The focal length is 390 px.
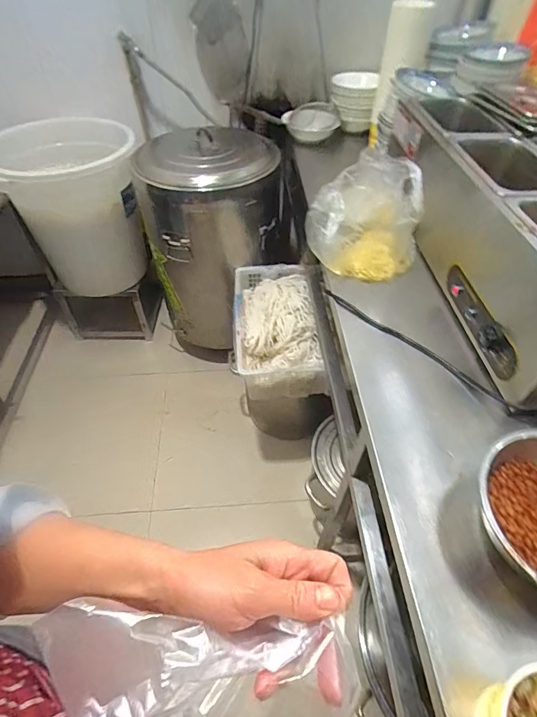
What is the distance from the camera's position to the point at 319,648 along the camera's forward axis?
224 millimetres

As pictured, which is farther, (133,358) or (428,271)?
(133,358)

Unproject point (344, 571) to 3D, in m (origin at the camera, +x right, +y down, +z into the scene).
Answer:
(0.050, 0.141, 0.258)

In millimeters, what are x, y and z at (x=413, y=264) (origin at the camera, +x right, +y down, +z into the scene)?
(333, -214, 892)

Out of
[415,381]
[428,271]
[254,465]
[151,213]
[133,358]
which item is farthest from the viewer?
[133,358]

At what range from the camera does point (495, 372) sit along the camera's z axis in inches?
25.62

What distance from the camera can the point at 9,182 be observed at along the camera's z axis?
4.119 ft

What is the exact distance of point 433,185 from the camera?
2.907 ft

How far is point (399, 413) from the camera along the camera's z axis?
0.76 metres

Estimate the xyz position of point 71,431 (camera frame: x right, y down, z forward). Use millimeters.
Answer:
(-840, 312, 1659)

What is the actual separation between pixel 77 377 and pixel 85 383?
1.82 inches

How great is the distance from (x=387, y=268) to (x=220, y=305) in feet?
2.62

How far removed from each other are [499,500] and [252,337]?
744 mm

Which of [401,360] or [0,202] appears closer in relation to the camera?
[401,360]

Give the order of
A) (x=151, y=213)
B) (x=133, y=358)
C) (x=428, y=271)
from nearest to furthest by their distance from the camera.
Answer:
1. (x=428, y=271)
2. (x=151, y=213)
3. (x=133, y=358)

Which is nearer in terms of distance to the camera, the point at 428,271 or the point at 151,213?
the point at 428,271

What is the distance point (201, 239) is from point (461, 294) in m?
0.80

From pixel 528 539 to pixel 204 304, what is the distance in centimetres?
125.6

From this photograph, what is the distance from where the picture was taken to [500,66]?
999mm

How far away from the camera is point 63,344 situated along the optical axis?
1.88 m

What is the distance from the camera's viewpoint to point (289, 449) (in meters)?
1.49

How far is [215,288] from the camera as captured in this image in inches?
56.98

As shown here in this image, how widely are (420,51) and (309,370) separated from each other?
3.084ft
